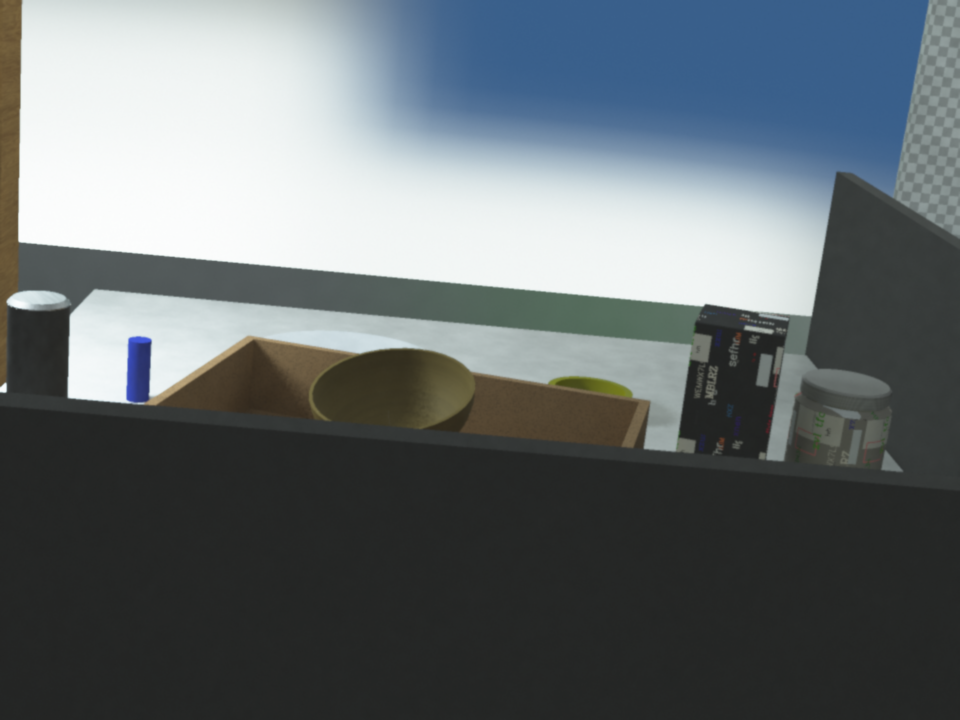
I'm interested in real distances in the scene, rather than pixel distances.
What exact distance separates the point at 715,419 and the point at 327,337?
0.581m

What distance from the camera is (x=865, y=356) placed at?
1.653 m

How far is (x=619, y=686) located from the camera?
2.397 feet

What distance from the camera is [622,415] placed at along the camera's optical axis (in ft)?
4.528

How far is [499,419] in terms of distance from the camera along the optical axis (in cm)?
140.8

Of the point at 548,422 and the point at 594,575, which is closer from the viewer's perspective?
the point at 594,575

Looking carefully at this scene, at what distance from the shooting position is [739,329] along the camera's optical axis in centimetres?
120.7

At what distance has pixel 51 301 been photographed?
1279 mm

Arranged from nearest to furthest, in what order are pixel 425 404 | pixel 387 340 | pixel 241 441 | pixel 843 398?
pixel 241 441, pixel 843 398, pixel 425 404, pixel 387 340

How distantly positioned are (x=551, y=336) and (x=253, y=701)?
1.159m

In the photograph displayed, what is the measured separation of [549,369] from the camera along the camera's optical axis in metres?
1.711

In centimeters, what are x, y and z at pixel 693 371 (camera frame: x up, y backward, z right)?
(-1.0, -122.5, 17.8)

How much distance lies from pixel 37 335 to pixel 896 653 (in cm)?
81.7

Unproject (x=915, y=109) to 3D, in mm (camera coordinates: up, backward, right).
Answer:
(603, -3543, 1048)

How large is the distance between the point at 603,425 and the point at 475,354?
0.379m

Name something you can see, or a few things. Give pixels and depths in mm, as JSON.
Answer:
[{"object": "can", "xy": [38, 343], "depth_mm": 1273}]

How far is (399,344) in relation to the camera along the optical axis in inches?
65.64

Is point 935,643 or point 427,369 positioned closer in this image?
point 935,643
